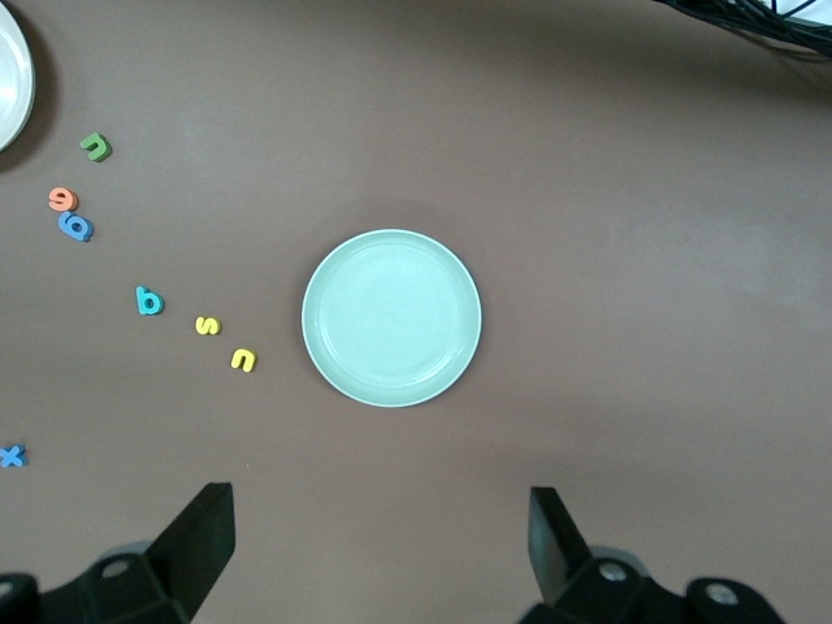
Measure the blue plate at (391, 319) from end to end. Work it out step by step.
True span ≈ 19.8 cm
Edges: (302, 318), (480, 318)
Apparent span = 480 - 302 = 178 px
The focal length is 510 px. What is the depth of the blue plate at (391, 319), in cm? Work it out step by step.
Depth = focal length × true span / apparent span = 510 × 19.8 / 178 = 56.7 cm
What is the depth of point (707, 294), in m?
0.590
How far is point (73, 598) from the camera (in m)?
0.099
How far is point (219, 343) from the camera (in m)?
0.580
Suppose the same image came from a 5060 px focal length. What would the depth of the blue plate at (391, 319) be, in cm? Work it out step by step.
Depth = focal length × true span / apparent span = 5060 × 19.8 / 178 = 562.9 cm
